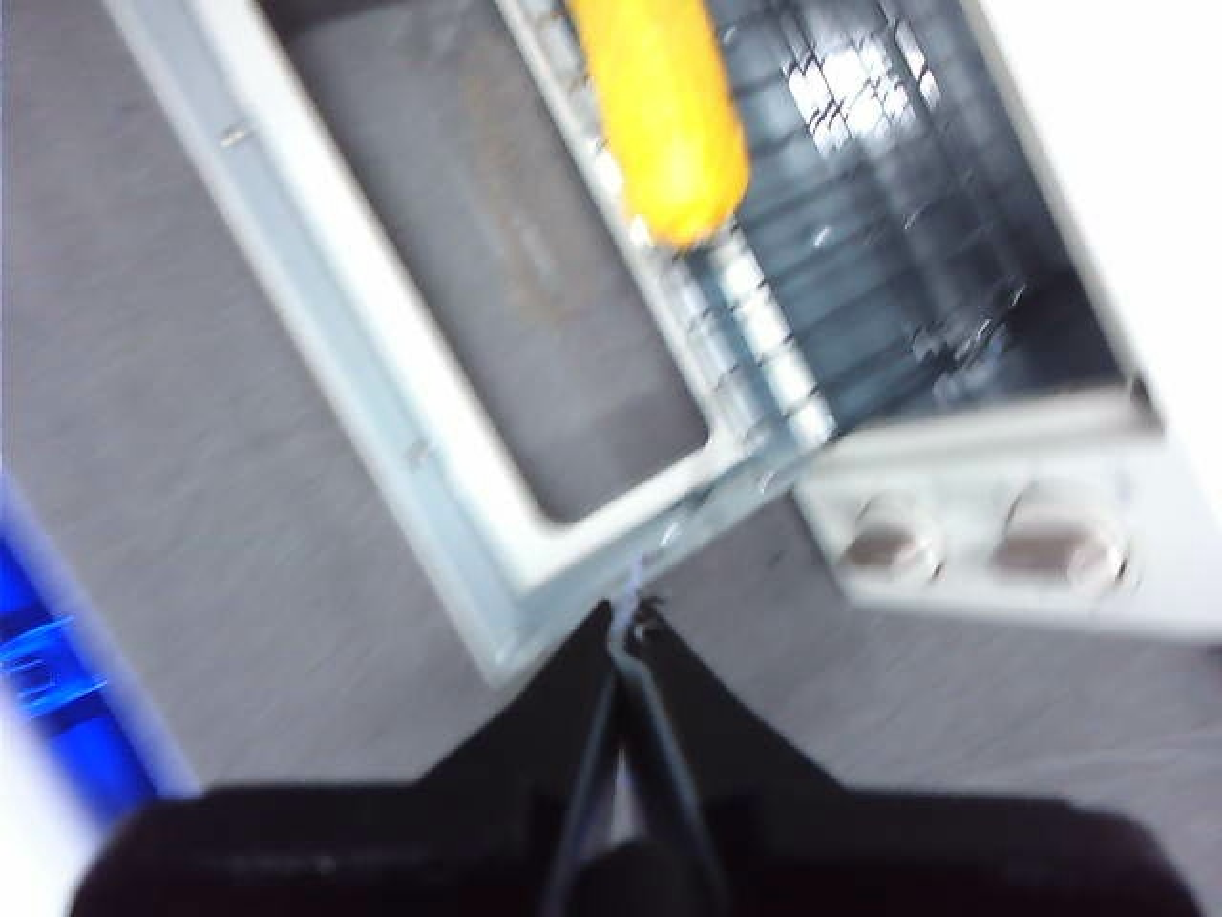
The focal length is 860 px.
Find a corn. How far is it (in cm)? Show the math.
Pixel: (673, 128)
Endpoints: (603, 131), (730, 95)
Span in pixels = sqrt((730 - 603)^2 + (131 - 95)^2) = 132 px
Physical span ≈ 4.3 cm
Depth = focal length * physical span / span in pixels = 860 * 4.3 / 132 = 28.0 cm
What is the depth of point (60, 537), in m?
0.285
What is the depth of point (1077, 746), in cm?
47.2
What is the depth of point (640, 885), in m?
0.093
